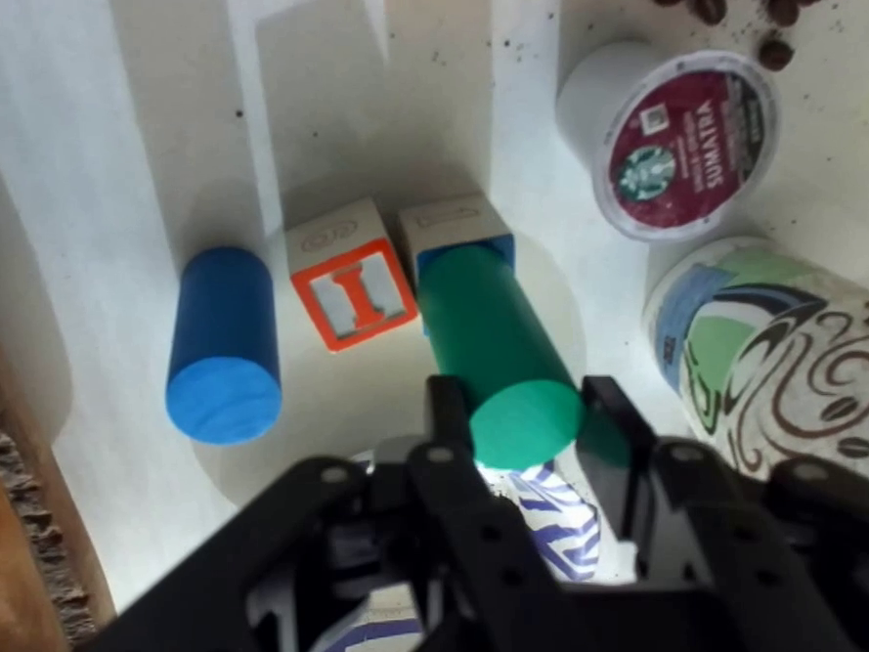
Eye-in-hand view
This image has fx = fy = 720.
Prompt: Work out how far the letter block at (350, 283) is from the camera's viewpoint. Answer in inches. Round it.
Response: roughly 8 inches

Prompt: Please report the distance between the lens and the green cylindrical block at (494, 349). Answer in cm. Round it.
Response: roughly 16 centimetres

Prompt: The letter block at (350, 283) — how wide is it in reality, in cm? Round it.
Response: roughly 3 centimetres

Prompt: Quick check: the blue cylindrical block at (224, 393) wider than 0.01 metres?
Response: yes

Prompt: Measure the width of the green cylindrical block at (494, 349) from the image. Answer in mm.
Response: roughly 24 millimetres

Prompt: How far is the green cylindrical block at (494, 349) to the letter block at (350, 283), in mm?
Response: roughly 55 millimetres

